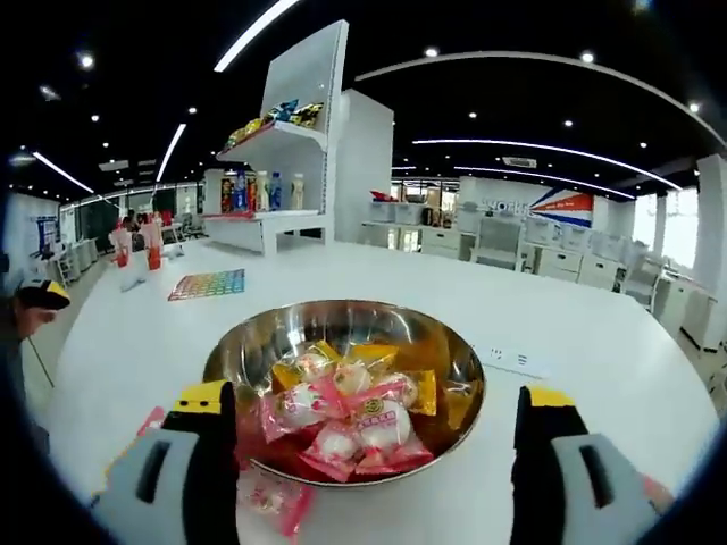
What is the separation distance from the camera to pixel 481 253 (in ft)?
6.66

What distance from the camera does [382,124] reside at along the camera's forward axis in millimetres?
3034

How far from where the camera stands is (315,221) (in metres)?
1.03

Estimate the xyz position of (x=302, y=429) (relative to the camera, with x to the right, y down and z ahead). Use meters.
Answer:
(-0.052, 0.115, 0.144)

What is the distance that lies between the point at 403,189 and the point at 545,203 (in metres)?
4.60

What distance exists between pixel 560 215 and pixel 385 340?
26.446 feet

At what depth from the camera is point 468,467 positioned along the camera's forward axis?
0.14 metres

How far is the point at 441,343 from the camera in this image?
0.645ft

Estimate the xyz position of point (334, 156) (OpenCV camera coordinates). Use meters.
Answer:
(-0.188, -0.565, 1.038)

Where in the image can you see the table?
(591,341)

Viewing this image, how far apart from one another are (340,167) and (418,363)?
271.7 centimetres

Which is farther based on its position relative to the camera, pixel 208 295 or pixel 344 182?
pixel 344 182

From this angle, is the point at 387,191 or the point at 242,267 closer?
the point at 242,267

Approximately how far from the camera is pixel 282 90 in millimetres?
1096

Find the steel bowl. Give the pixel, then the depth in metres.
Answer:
(454, 352), 0.182 metres

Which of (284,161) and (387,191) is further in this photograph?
(387,191)

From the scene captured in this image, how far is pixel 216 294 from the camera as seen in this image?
46.6cm

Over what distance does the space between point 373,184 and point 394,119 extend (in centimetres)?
214.2

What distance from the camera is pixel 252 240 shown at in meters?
0.88
